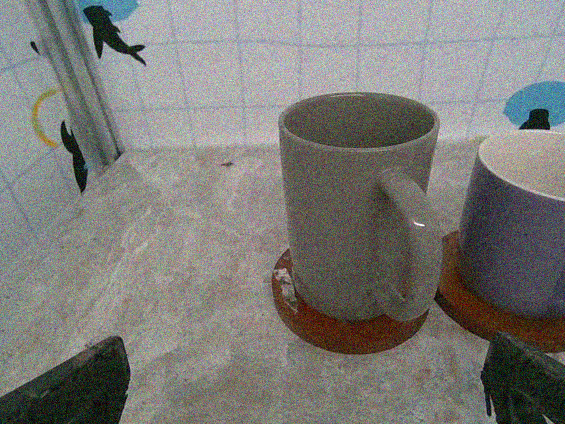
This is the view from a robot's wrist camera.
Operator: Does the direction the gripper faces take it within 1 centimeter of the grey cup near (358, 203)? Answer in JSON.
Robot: {"value": false}
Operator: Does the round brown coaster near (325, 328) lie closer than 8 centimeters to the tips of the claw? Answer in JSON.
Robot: {"value": false}
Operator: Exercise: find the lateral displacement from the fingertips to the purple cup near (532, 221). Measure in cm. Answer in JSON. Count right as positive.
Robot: {"right_cm": 11.3}
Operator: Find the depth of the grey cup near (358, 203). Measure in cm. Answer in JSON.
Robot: {"value_cm": 17.0}
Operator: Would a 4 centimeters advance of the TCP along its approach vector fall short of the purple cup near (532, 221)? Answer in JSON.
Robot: {"value": true}
